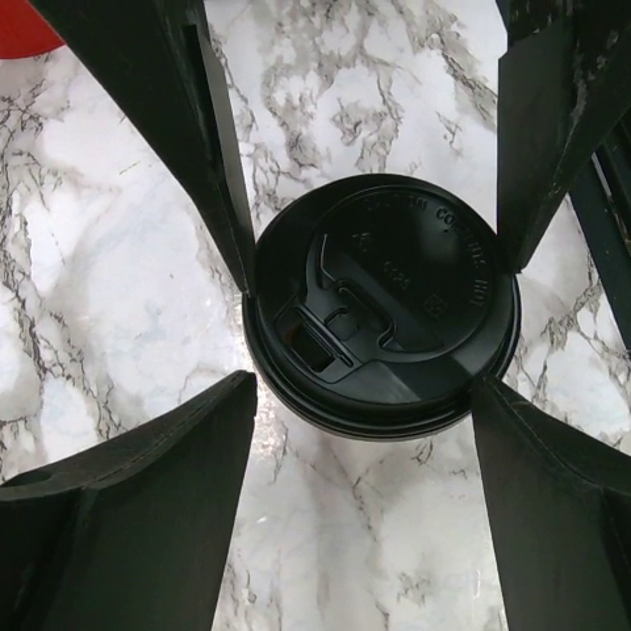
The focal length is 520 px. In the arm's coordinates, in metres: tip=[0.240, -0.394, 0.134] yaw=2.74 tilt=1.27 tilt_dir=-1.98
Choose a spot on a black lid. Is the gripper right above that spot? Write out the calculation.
Black lid: pixel (385, 305)
Spot straight below the gripper: (362, 386)
Error right in the picture ≈ 0.006 m
Error up in the picture ≈ 0.023 m
Picture right, in the arm's axes = (cos(yaw), sin(yaw)) = (cos(2.74), sin(2.74)) = (-0.920, 0.391)
Picture up, in the arm's axes = (-sin(yaw), cos(yaw)) = (-0.391, -0.920)
Move = error right × picture right + error up × picture up = 0.006 × (-0.920, 0.391) + 0.023 × (-0.391, -0.920) = (-0.015, -0.019) m
New position = tip + move = (0.240, -0.394) + (-0.015, -0.019) = (0.225, -0.413) m
Distance to move = √((-0.015)² + (-0.019)²) = 0.024 m
Lined up (within 0.02 m)? 0.024 ≥ 0.02, so no
